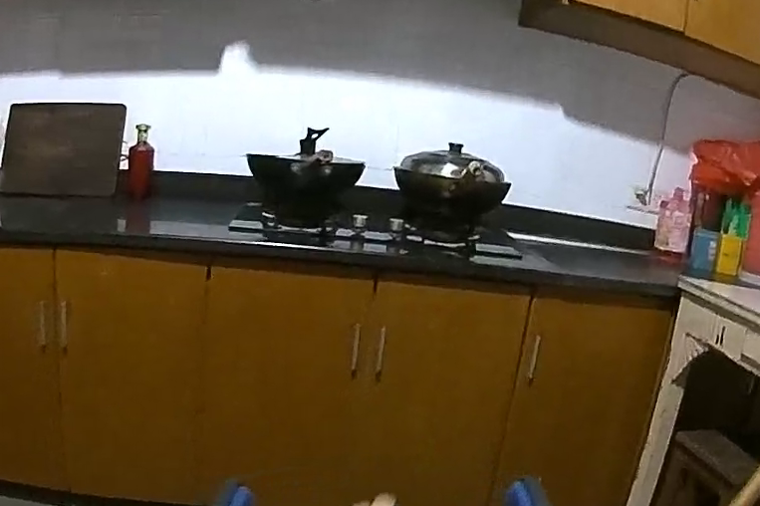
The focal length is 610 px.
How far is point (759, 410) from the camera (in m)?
1.578
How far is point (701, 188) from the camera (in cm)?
188.1
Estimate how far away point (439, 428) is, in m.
1.524
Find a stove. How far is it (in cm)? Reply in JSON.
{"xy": [365, 232], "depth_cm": 149.5}
